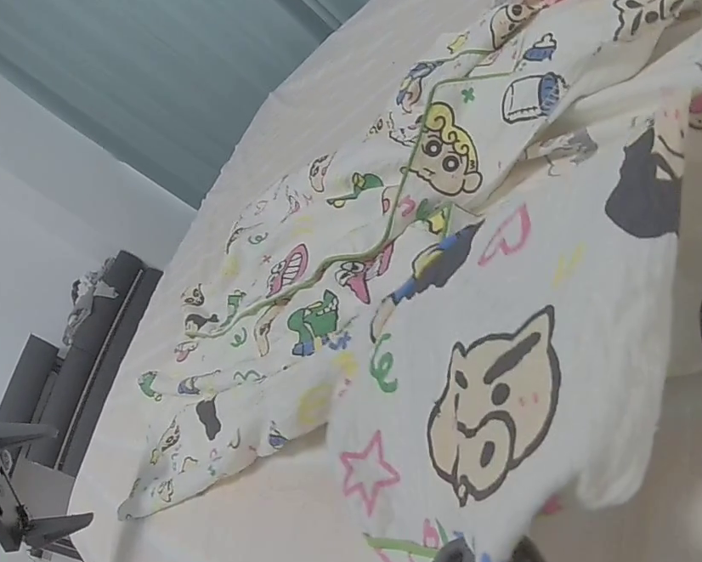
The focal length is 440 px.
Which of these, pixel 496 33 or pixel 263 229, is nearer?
pixel 496 33

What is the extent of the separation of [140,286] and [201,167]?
0.72 metres

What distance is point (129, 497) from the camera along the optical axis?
42.2 cm

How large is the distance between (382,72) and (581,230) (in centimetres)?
49.9

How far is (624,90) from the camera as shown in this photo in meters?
0.15

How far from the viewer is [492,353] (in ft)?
0.29

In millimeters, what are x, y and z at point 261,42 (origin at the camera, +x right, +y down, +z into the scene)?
(-400, -958, 1719)

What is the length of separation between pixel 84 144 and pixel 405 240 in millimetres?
2751

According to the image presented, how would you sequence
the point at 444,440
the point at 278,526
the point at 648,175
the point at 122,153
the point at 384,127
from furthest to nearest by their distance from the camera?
1. the point at 122,153
2. the point at 384,127
3. the point at 278,526
4. the point at 444,440
5. the point at 648,175

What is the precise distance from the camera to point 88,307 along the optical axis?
2266mm

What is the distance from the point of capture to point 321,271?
29.0cm

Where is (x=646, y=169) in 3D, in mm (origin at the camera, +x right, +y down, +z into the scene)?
(55, -22, 70)

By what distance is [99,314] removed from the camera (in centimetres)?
227.4

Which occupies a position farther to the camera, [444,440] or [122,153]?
[122,153]

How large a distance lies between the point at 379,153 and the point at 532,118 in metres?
0.13

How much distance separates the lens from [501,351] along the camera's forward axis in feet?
0.28

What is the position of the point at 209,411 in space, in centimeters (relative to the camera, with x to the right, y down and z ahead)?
(-10.7, 9.3, 32.1)

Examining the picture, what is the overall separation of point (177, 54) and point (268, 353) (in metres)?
2.00

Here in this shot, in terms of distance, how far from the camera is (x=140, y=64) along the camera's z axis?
1.91 m

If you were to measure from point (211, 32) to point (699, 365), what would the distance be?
6.795ft

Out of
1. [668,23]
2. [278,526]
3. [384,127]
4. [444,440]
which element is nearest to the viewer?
[444,440]

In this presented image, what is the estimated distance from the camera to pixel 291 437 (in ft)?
0.70

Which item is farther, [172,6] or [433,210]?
[172,6]
